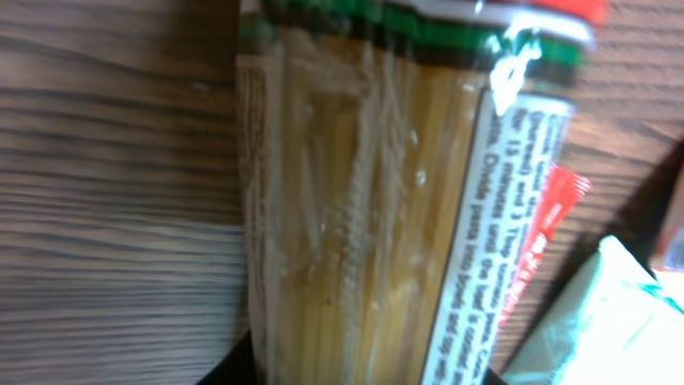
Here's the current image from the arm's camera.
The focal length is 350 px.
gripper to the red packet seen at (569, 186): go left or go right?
Right, judging by the image.
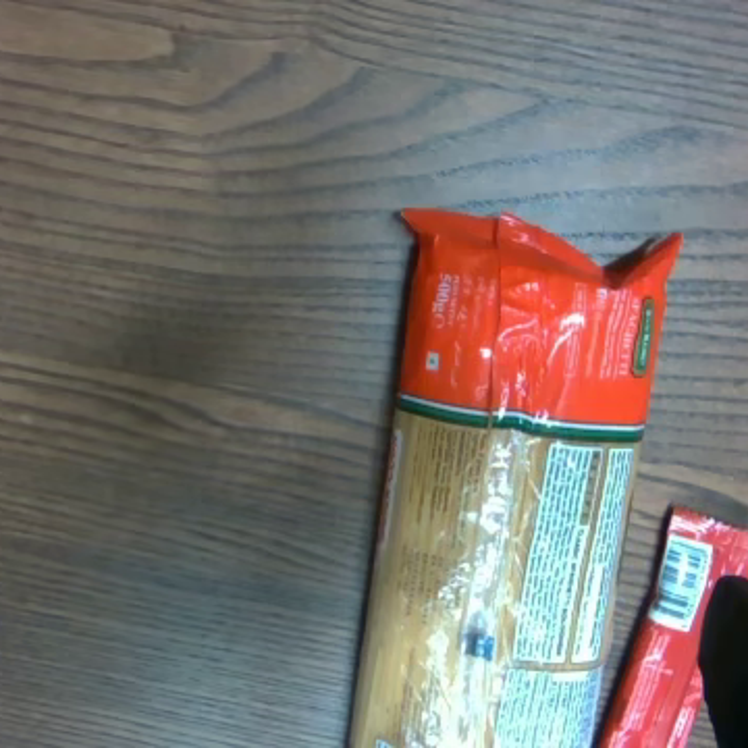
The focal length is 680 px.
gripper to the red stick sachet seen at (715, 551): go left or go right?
Right, judging by the image.
